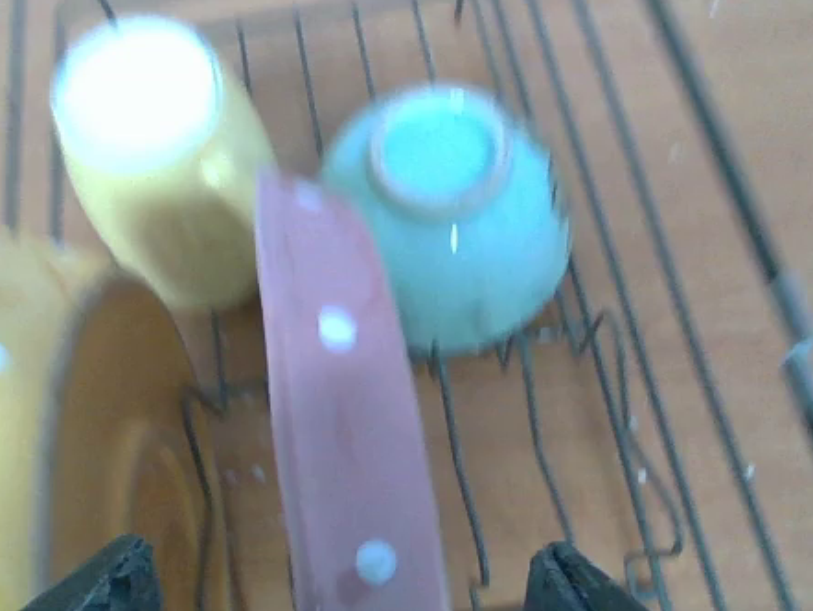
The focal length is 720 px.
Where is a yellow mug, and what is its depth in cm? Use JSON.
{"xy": [162, 138], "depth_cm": 23.2}
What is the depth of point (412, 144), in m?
0.272
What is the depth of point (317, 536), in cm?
11.9
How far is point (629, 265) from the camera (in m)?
0.330
